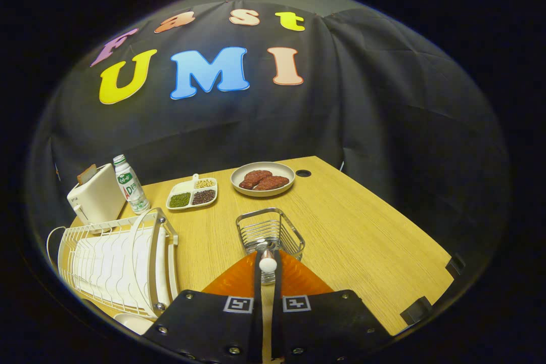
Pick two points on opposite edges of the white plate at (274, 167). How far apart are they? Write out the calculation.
Real size ≈ 18.5 cm
Edge pixels: (230, 179), (293, 179)
Size in pixels = 293 - 230 = 63 px
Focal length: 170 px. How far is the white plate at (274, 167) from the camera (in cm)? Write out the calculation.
Depth = focal length * real size / size in pixels = 170 * 18.5 / 63 = 49.9 cm
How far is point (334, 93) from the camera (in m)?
0.702
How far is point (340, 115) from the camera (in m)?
0.757
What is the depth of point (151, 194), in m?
0.461
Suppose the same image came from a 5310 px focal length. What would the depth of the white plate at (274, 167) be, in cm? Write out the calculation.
Depth = focal length * real size / size in pixels = 5310 * 18.5 / 63 = 1559.3 cm
